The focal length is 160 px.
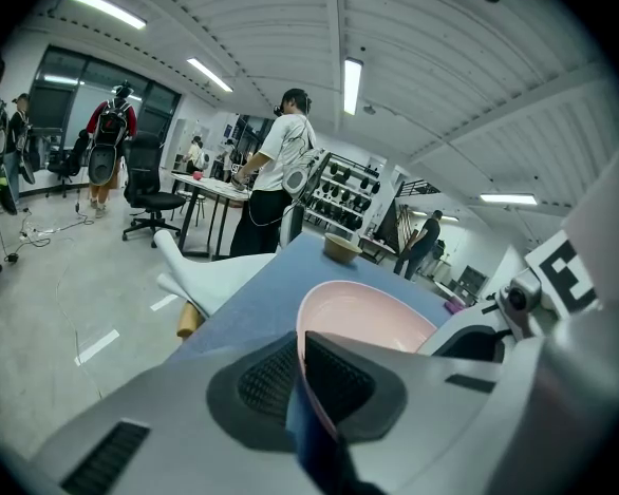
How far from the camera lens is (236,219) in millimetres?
2888

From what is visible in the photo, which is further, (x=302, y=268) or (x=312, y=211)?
(x=312, y=211)

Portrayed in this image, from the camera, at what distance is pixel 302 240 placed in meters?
0.47

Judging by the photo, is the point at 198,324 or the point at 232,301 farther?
the point at 198,324

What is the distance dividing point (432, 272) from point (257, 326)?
593.4 cm

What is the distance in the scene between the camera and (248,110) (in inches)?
131.59

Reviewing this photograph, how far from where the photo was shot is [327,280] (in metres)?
0.30

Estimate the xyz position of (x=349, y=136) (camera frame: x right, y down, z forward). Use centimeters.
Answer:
(94.4, -256.4, 324.4)

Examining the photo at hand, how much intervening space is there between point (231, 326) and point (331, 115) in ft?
13.38

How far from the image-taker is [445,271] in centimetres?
406.7

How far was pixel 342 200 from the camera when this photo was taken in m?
3.27

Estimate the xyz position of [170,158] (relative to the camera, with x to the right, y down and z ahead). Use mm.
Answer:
(-3381, -2246, 2823)

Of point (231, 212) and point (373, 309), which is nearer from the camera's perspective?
point (373, 309)

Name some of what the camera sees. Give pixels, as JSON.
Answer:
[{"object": "ribbed ceiling", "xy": [436, 45]}]

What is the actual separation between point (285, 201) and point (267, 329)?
1.02 m

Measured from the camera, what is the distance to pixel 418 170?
124.24 inches

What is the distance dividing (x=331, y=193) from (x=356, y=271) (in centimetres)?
310.7

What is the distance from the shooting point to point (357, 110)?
234.8 centimetres
